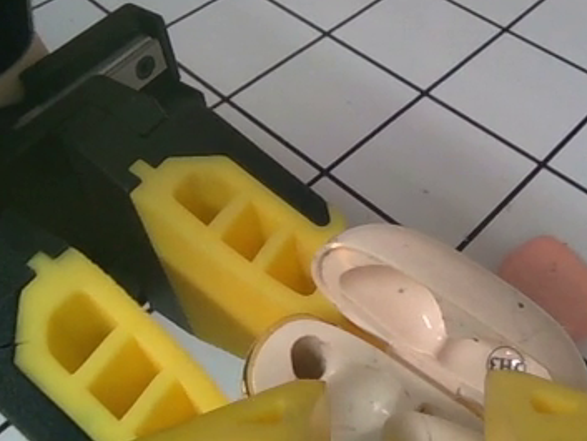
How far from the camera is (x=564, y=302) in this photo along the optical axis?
1.087 feet

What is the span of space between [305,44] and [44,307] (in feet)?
1.357

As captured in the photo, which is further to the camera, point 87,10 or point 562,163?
point 87,10

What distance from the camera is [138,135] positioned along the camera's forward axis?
135mm

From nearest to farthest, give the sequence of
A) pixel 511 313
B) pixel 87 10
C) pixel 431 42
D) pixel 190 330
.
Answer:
pixel 511 313 → pixel 190 330 → pixel 431 42 → pixel 87 10

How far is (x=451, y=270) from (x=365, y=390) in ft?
0.080

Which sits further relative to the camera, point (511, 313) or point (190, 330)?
point (190, 330)

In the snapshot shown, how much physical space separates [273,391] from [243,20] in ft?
1.551

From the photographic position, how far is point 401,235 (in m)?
0.110

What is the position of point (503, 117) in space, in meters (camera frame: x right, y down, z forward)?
(0.144, -0.071, 0.436)

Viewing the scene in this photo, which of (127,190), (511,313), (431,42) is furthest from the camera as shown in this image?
(431,42)

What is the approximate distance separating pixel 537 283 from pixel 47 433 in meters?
0.284

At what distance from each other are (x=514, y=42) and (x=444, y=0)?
0.074 meters

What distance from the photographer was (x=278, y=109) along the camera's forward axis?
1.508 feet

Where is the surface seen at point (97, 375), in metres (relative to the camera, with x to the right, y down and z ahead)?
(-0.032, 0.025, 0.115)

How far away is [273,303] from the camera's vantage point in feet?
0.410

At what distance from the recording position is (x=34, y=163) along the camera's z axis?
0.136 meters

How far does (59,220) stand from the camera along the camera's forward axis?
5.79 inches

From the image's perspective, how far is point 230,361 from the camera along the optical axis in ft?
1.154

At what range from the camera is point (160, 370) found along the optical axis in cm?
11.9

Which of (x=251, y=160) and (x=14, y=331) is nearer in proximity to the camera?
(x=14, y=331)

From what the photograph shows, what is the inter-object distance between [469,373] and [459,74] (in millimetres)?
390

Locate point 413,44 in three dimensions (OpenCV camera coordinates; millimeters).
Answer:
(91, -135, 489)
